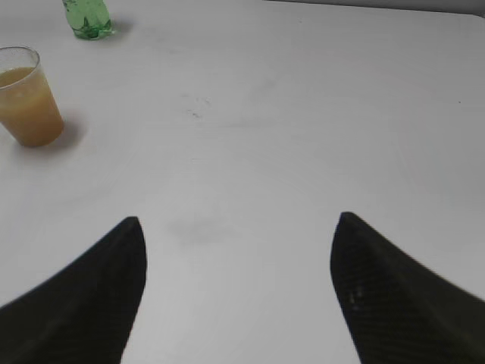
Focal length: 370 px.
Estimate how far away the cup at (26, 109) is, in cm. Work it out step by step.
Real size ~ 11.2 cm
Edges: (4, 48), (40, 145)
Size in pixels = sqrt((40 - 4)**2 + (145 - 48)**2) = 103 px
Distance = focal length * real size / size in pixels = 370 * 11.2 / 103 = 40.2 cm
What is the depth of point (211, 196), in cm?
38.4
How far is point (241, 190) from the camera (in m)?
0.39
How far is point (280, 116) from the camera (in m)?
0.46
